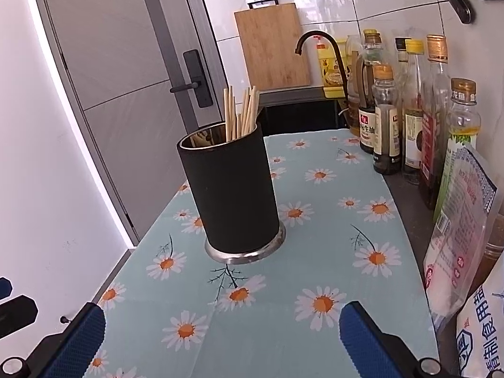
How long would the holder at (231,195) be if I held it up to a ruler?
7.7 in
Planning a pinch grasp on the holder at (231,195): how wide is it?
3.9 in
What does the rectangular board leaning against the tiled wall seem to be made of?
It seems to be made of wood.
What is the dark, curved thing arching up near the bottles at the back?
A faucet
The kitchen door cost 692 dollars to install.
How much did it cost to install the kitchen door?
Installing the kitchen door cost 692 dollars.
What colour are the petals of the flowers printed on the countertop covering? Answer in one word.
White
